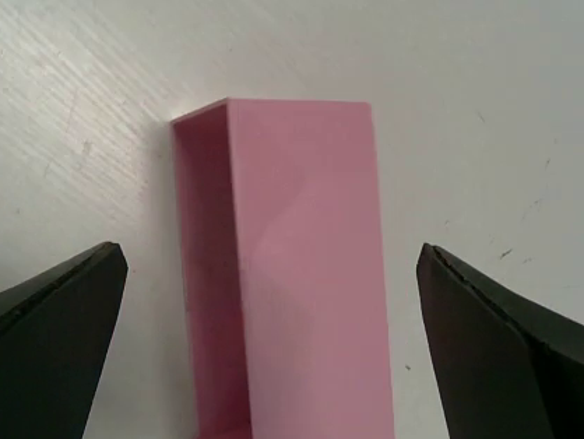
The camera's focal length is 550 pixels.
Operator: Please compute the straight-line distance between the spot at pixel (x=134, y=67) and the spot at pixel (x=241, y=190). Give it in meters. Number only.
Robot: 0.096
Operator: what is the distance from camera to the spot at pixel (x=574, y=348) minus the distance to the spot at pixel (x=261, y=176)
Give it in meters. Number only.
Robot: -0.132
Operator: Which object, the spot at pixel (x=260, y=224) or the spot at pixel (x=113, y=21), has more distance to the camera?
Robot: spot at pixel (x=113, y=21)
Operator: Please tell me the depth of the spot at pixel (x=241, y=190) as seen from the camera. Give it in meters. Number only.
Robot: 0.209
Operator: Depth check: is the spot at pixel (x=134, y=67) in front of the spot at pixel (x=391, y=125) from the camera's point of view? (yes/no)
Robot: yes
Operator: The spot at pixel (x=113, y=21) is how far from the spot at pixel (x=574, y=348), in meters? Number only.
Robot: 0.240
